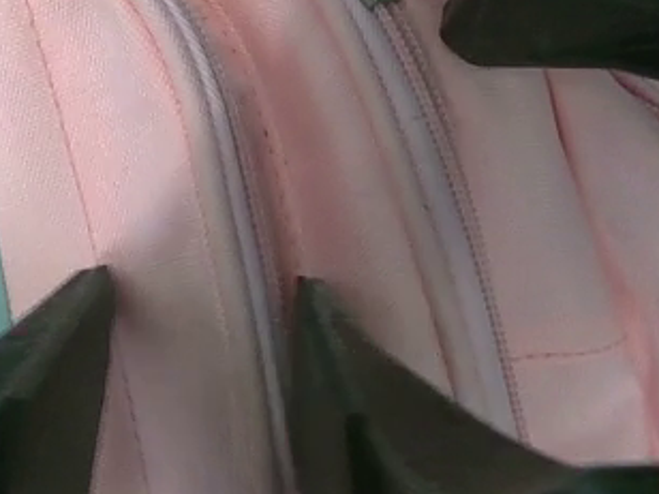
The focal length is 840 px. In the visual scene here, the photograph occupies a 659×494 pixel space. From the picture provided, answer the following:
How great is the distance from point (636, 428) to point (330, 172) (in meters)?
0.076

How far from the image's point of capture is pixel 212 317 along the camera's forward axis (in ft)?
0.452

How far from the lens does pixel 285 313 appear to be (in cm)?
14.1

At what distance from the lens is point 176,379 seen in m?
0.142

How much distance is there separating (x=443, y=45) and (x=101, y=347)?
0.263 ft

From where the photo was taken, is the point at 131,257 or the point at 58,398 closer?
the point at 58,398

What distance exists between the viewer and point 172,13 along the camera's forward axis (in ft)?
0.439

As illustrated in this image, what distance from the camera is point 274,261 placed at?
0.141 meters

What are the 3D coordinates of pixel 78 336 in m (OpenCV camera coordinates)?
(-0.034, 0.012, 0.112)

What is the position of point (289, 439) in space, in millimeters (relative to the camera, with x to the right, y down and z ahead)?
(-7, 31, 139)

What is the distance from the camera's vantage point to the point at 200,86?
0.440 ft

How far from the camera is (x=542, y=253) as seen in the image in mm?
155

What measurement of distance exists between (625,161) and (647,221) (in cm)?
1.2

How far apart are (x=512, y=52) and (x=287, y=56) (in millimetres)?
38

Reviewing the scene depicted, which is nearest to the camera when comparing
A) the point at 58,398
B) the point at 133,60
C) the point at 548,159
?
the point at 58,398

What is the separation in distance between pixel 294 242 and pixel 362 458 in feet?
0.241

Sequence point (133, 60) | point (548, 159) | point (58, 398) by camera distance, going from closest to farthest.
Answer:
1. point (58, 398)
2. point (133, 60)
3. point (548, 159)

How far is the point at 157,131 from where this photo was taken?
13.7 centimetres

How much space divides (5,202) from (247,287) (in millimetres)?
48

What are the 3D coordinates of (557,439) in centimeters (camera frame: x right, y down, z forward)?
(4.1, 3.4, 16.0)

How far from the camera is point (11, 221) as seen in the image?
14.5cm

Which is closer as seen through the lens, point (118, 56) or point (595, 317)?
point (118, 56)

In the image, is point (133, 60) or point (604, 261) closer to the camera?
point (133, 60)
